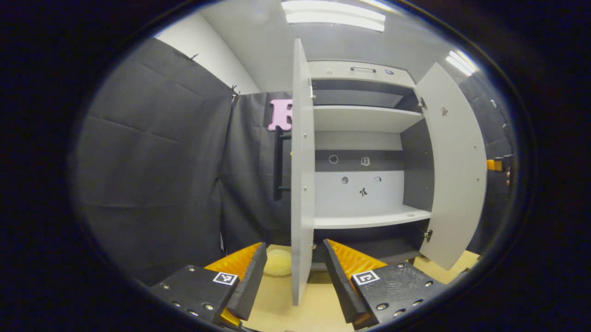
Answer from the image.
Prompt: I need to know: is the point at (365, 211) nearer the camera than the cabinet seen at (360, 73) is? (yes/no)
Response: No

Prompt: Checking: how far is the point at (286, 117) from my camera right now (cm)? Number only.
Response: 111.3

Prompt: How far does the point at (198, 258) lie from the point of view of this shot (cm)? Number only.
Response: 61.1

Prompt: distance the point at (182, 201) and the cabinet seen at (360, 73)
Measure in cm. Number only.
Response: 116.8

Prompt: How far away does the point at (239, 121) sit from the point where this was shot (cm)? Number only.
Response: 109.5

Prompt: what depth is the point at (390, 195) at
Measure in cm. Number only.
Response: 67.1

